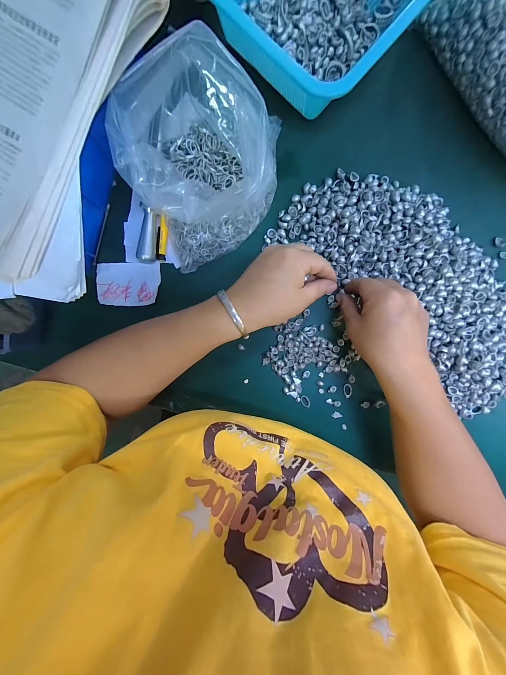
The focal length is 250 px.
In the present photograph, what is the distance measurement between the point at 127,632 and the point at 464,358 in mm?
378

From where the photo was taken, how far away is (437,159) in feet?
1.046

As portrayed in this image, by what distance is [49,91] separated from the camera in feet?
0.630

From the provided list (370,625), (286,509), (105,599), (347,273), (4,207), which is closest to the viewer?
(105,599)

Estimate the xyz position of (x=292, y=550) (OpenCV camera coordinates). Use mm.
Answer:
(24, 133, 157)

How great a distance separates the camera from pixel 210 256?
30.8 centimetres

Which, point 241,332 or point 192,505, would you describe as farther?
point 241,332

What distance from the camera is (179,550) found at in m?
0.133

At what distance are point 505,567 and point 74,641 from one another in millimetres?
286

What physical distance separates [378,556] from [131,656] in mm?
152

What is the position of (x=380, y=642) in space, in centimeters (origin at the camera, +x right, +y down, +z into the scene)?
(6.5, 15.5, 12.8)

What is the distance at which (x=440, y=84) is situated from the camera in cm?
30.8

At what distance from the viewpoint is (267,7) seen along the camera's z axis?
0.284 meters

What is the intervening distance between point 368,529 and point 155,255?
0.333m

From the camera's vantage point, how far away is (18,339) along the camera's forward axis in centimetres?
29.8

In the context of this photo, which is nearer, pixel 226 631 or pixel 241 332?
pixel 226 631

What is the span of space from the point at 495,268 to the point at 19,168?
50.4 cm

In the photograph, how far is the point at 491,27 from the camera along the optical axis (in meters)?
0.254

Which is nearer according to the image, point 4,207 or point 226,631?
point 226,631

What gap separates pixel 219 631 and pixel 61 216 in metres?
0.293

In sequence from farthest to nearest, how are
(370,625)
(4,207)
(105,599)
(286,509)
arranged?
(4,207) > (286,509) > (370,625) > (105,599)

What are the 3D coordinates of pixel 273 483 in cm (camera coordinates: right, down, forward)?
(1.7, 11.7, 20.1)

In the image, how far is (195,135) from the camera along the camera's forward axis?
0.902 ft
